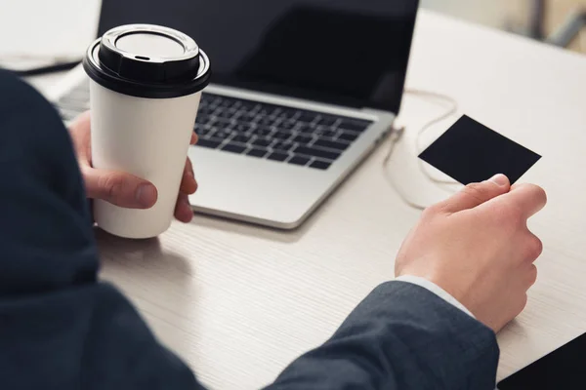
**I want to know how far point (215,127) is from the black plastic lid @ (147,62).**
0.249 m

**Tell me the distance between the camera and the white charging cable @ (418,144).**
1.131 m

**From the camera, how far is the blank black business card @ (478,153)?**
0.962 m

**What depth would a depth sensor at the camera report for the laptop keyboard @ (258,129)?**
1.105 m

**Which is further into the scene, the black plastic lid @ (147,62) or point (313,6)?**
point (313,6)

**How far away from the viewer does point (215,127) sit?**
1.106 m

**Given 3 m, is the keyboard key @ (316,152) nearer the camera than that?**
yep

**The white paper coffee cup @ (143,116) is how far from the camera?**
0.883 m

